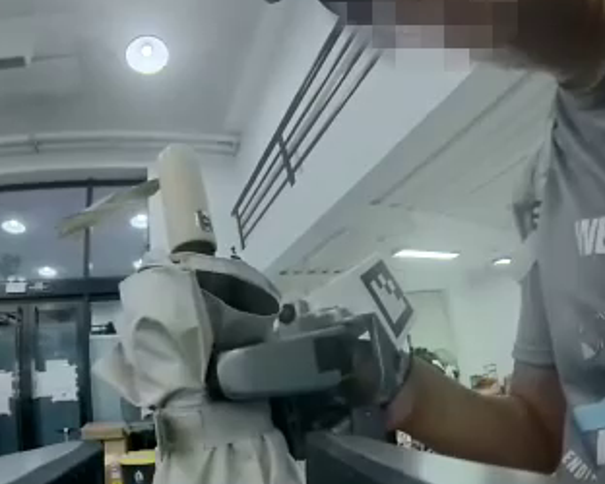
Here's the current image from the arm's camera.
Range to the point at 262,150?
Somewhere near 144.5 in.
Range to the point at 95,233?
Somewhere near 132.5 in.
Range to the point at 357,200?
Somewhere near 96.1 in.
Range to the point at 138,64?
Somewhere near 118.2 in.
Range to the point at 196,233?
Somewhere near 7.2 in.
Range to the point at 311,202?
Somewhere near 104.8 in.
